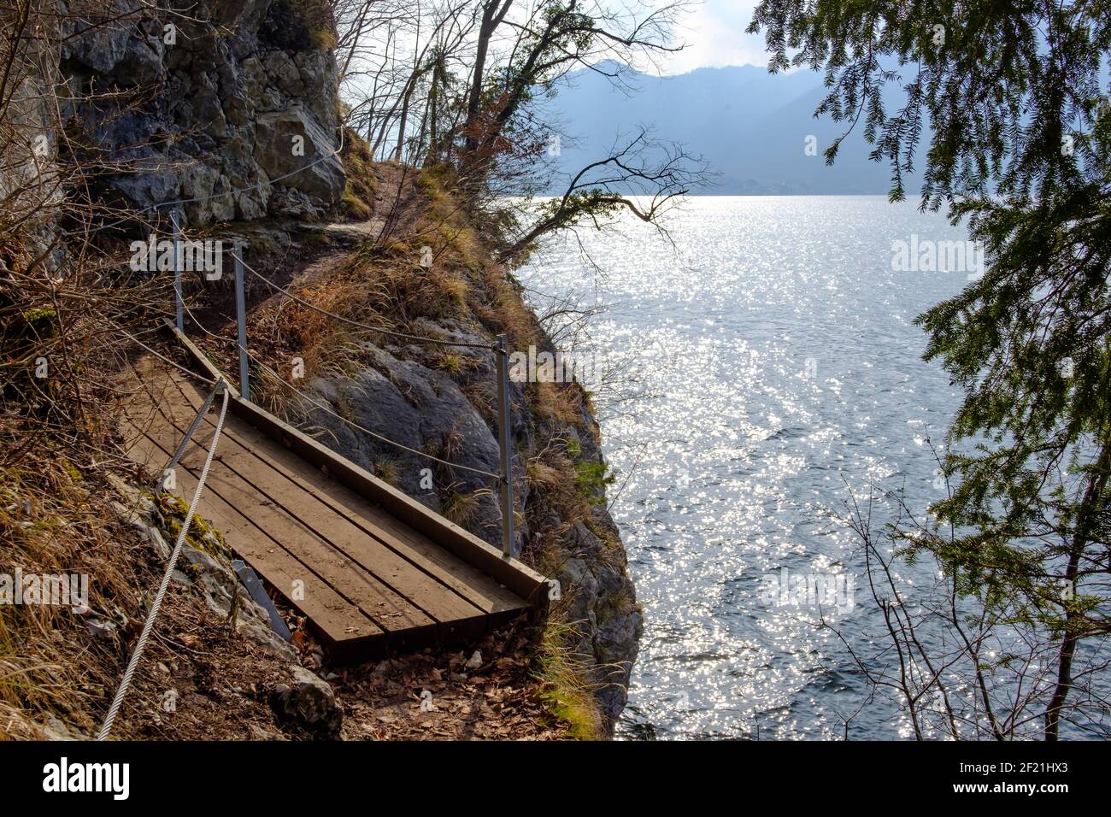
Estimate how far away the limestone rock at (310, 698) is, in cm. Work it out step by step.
Edges: (269, 703), (339, 704)
True size ≈ 27.6 cm
Apparent size = √((339 - 269)² + (704 - 703)²) = 70 px
Focal length ≈ 850 px
Distance = focal length · true size / apparent size = 850 · 27.6 / 70 = 335.1 cm
